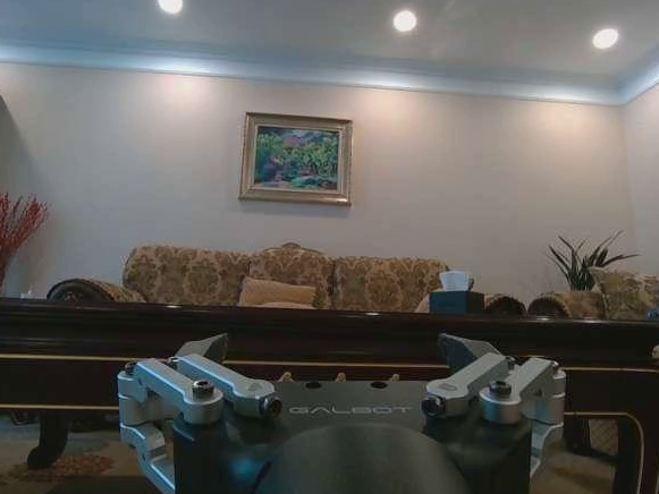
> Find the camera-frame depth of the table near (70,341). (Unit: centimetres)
about 83 centimetres
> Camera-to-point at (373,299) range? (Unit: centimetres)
about 278 centimetres
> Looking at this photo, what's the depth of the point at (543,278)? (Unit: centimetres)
about 332 centimetres
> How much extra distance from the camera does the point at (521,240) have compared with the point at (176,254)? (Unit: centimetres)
about 60 centimetres
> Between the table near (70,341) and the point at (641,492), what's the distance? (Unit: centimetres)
about 120 centimetres
